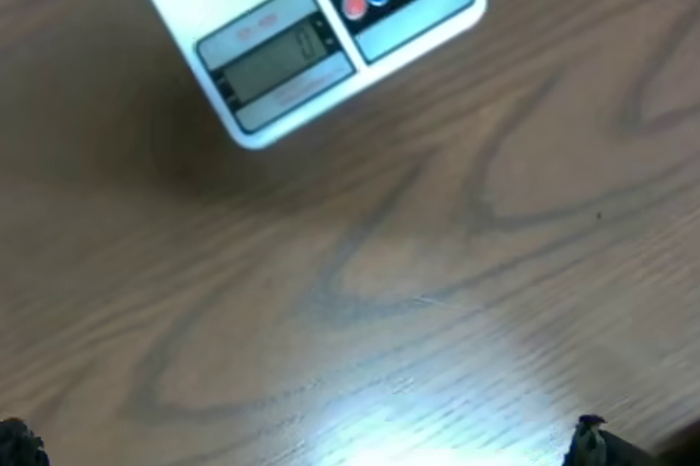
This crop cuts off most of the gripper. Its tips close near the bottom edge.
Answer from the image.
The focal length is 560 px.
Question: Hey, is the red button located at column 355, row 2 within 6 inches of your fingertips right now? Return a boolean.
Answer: false

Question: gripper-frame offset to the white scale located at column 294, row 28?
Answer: left: 0.3 inches; up: 2.2 inches; forward: 9.4 inches

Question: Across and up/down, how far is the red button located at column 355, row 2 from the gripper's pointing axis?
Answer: right: 1.0 inches; up: 2.7 inches

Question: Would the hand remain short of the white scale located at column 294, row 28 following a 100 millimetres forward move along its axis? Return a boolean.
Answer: true

